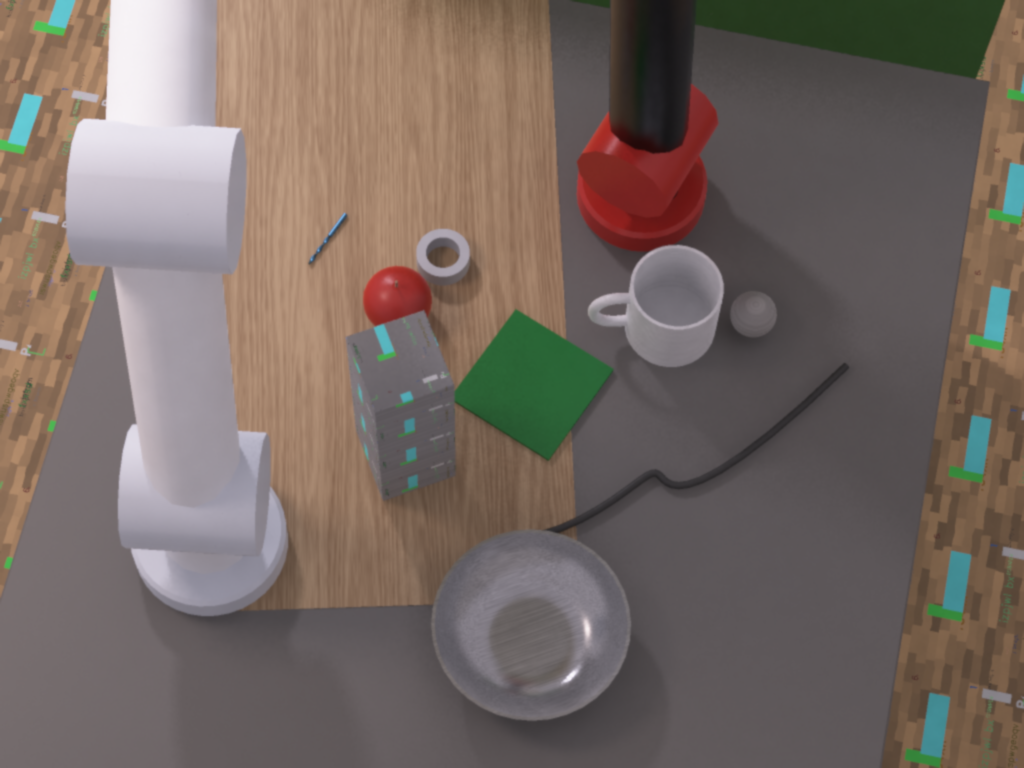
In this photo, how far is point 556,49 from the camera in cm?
237.3

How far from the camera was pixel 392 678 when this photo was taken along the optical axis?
2.12m

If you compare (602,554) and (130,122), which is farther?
(602,554)

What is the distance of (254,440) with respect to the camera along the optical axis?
2.02 meters

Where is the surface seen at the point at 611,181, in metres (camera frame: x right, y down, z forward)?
(0.090, -0.184, 2.202)

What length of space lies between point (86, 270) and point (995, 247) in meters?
1.22

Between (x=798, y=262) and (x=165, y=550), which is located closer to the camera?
(x=165, y=550)

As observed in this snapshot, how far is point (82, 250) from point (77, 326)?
1494mm

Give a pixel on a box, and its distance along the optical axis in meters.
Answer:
(403,404), 2.000 meters

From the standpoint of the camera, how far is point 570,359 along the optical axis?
223.6 centimetres

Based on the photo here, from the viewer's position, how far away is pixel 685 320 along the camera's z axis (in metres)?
2.25

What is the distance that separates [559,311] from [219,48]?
0.43m

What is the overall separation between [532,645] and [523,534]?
97 millimetres

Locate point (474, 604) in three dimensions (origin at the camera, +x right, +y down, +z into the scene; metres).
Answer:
(-0.033, 0.194, 2.134)

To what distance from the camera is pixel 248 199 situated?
2301mm

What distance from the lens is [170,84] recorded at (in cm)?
175.2

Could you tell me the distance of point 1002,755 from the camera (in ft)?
9.77

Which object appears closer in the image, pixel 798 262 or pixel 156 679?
pixel 156 679

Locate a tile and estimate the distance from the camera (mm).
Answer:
(532,384), 2225 mm
